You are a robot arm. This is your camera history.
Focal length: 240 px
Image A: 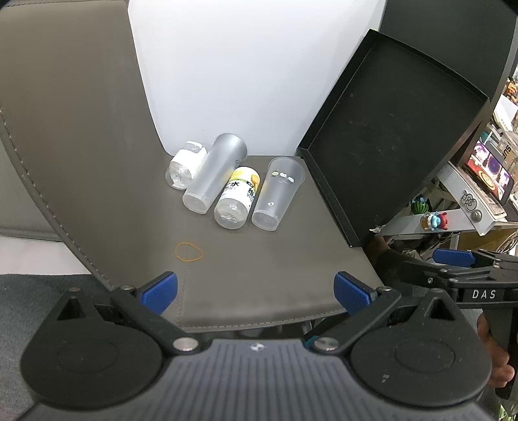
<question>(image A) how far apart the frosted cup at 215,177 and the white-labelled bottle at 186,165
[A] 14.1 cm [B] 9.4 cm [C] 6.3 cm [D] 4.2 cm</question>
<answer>[C]</answer>
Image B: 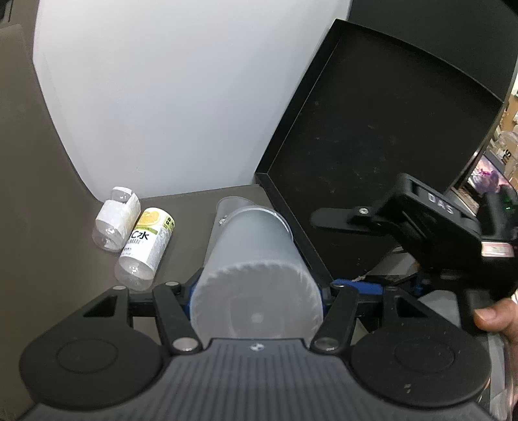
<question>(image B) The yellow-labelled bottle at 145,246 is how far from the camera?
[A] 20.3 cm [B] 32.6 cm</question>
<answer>[B]</answer>
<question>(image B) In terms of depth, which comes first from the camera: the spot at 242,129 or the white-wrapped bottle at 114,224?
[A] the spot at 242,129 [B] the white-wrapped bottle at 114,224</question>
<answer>[B]</answer>
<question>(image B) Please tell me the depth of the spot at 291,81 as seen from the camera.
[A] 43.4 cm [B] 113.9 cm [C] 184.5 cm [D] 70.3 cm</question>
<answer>[A]</answer>
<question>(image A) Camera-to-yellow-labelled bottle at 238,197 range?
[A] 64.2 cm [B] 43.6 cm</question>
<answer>[B]</answer>
